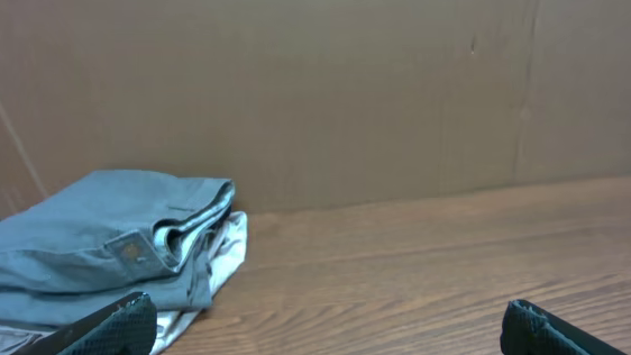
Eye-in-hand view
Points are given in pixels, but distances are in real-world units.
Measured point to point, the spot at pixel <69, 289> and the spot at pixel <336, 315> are 275 mm apart.
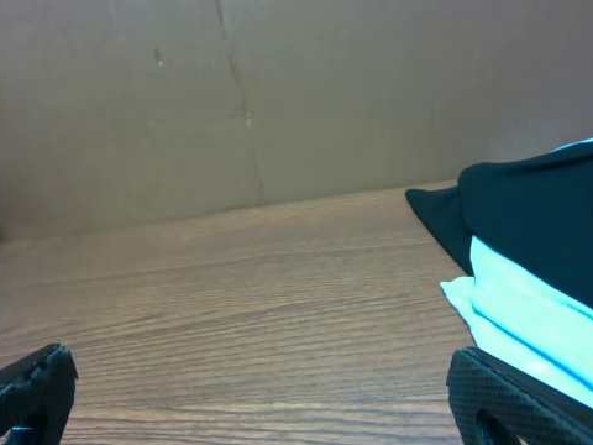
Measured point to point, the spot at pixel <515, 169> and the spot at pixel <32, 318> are 647 mm apart.
